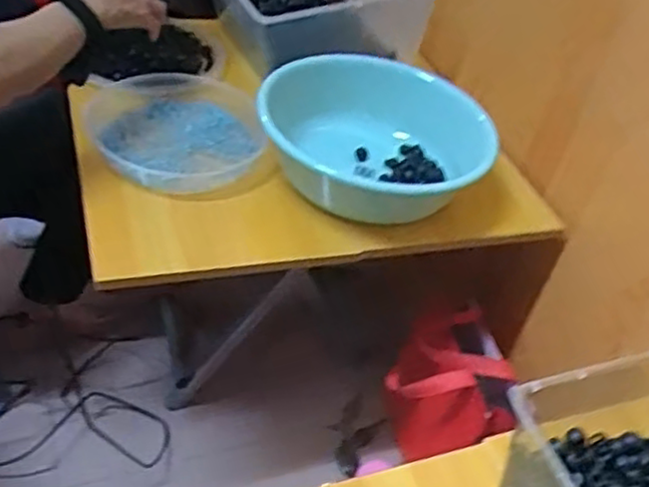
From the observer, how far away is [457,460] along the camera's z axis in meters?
0.632

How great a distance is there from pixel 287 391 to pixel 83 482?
362 millimetres

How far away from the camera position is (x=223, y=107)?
3.145 ft

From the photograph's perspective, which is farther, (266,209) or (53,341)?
(53,341)

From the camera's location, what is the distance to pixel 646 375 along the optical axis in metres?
0.748

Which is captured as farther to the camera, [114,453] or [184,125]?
[114,453]

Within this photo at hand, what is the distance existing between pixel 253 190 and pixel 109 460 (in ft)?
1.670

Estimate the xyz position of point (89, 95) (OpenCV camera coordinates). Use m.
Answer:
(-0.312, -0.196, 0.938)

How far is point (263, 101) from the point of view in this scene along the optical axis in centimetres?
86.8

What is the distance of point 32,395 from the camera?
1132 millimetres

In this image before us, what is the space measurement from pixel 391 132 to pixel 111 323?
64.3cm

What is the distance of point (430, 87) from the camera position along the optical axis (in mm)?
908

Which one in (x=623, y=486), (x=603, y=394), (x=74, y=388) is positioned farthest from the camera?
(x=74, y=388)

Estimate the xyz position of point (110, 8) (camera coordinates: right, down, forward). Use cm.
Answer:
(-24.2, -26.6, 80.0)

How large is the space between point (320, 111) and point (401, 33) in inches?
8.38

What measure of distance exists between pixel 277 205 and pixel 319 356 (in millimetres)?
467

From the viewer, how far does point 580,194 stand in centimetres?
88.9

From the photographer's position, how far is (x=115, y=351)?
1.201 m

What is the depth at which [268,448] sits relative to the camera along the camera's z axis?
45.39 inches

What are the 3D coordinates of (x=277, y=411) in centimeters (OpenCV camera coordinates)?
(-8.0, 28.7, 119.7)

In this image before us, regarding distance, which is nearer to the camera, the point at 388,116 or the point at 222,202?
the point at 222,202

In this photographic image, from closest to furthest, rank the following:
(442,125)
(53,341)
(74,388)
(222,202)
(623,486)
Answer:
1. (623,486)
2. (222,202)
3. (442,125)
4. (53,341)
5. (74,388)

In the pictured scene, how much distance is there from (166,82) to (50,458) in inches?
22.91
